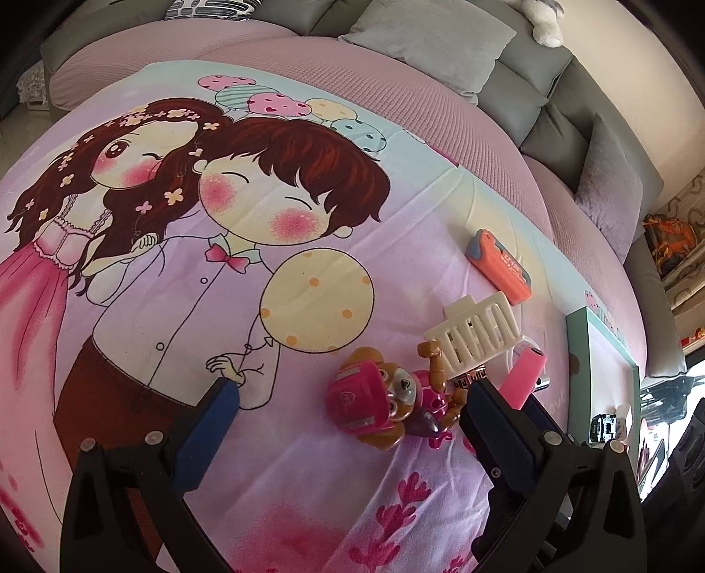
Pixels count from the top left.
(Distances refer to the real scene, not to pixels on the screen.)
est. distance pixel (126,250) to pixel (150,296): 3.5 centimeters
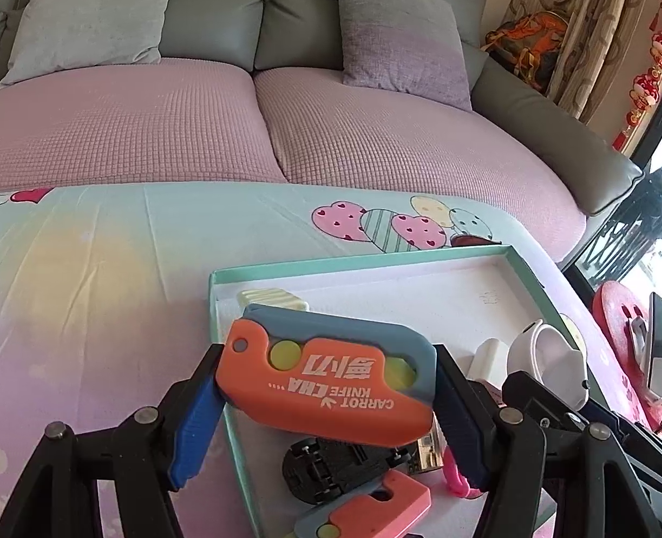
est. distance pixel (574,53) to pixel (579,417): 136.5 centimeters
